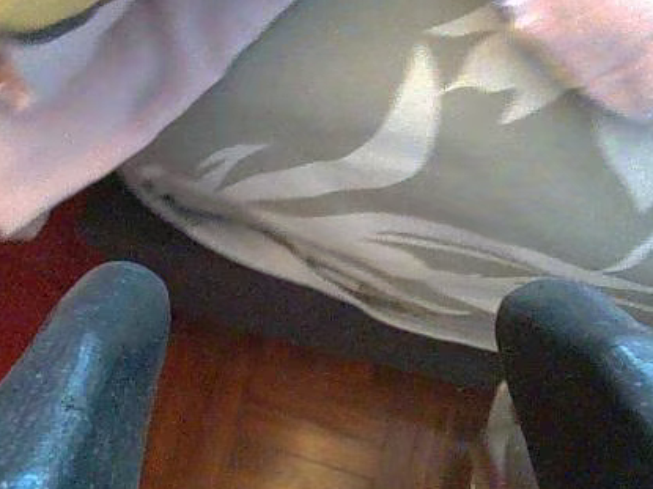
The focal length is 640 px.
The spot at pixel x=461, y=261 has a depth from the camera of 23 centimetres.
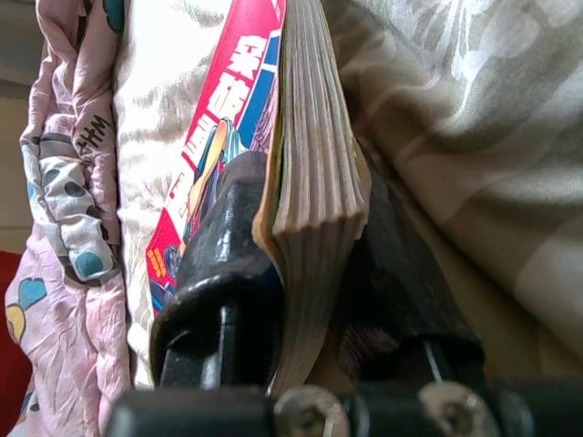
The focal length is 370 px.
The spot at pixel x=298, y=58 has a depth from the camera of 8 centimetres.
